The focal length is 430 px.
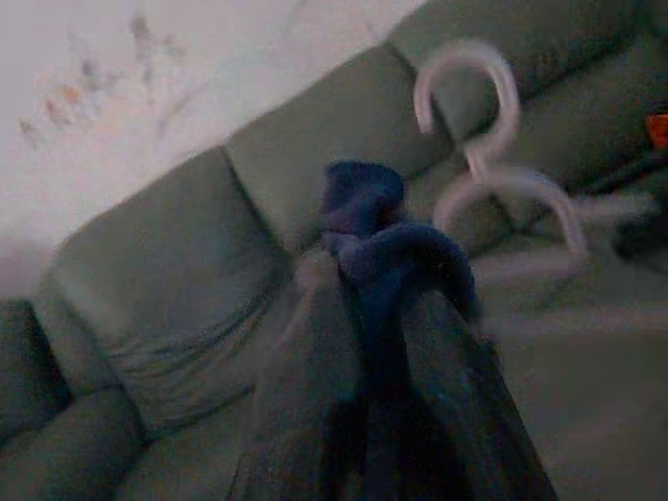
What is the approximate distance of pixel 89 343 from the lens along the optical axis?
95.2 cm

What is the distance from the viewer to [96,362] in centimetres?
95.8

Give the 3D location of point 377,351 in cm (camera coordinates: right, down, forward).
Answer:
(0.7, 1.7, 7.2)

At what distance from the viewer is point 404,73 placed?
92.4 centimetres

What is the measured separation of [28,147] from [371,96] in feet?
2.743

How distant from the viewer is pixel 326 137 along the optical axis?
3.051ft

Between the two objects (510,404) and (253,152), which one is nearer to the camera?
(510,404)

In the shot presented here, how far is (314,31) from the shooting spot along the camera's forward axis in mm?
1007

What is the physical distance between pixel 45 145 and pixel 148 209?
13.68 inches

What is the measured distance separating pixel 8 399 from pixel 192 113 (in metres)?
0.778

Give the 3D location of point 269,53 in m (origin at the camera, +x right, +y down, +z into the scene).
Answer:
(-0.166, -0.477, 1.012)

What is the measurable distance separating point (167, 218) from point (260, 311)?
29.0 cm

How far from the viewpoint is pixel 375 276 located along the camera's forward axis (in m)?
0.078

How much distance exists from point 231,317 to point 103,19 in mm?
746

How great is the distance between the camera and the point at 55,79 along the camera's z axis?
983 millimetres

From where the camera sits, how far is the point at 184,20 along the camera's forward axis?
97.4 centimetres

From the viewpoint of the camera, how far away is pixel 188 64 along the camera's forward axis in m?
1.002

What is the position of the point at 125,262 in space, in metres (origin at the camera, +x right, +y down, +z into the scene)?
(-0.465, 0.025, 0.916)

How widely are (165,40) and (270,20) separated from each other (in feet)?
0.828

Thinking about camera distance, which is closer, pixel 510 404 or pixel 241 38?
pixel 510 404
